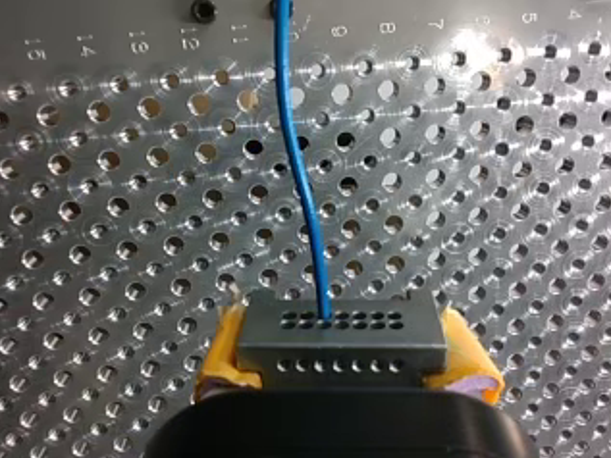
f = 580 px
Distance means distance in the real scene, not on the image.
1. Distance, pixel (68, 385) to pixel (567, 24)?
277mm
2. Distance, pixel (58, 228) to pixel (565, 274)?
236mm
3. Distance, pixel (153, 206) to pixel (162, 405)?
102mm
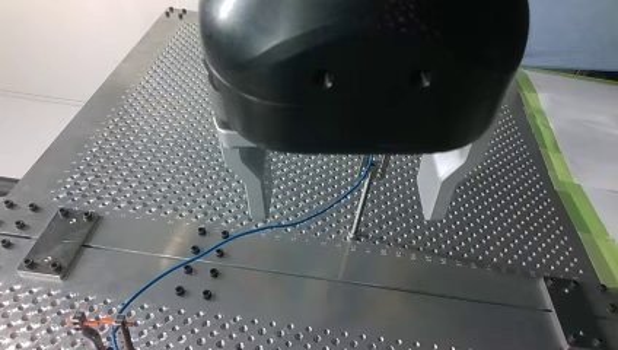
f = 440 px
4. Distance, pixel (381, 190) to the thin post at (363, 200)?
126mm
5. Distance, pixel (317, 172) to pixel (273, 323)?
264mm
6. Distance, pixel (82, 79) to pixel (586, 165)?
1759mm
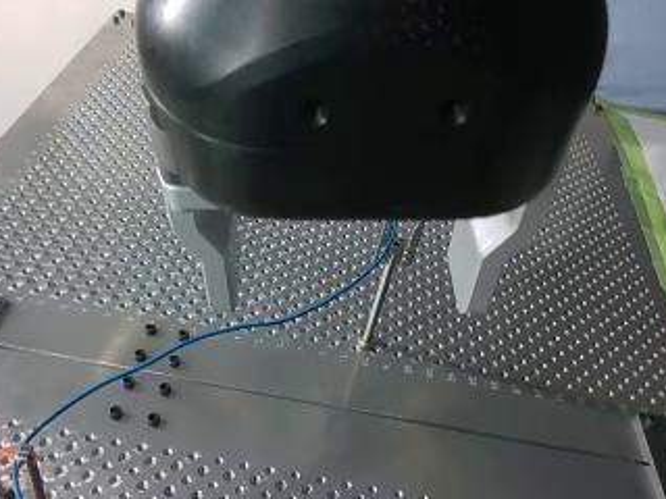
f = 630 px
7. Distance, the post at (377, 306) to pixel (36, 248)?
342mm
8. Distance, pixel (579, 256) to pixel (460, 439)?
321mm
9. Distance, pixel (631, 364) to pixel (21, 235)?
617mm
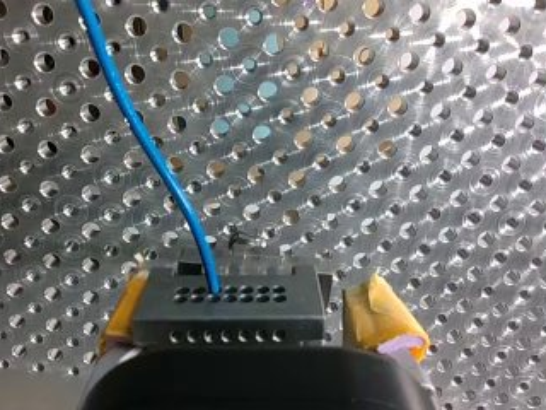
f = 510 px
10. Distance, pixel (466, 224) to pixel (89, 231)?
192mm
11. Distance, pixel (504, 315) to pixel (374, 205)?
100mm
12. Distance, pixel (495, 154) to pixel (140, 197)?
173mm
